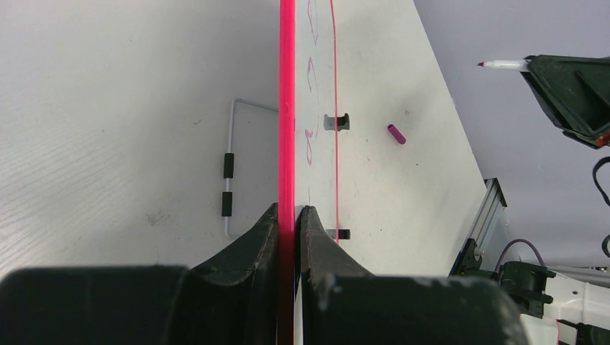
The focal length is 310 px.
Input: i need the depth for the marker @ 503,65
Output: Around 27.5 cm.
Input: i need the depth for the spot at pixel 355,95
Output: Around 47.8 cm.
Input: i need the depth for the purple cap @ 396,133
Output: Around 52.8 cm.
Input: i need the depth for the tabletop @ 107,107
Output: Around 27.0 cm.
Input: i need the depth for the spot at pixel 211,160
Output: Around 32.5 cm.
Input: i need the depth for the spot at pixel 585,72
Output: Around 25.2 cm.
